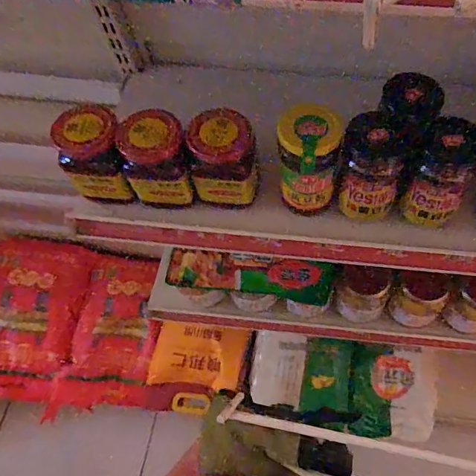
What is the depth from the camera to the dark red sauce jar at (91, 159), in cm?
50.0
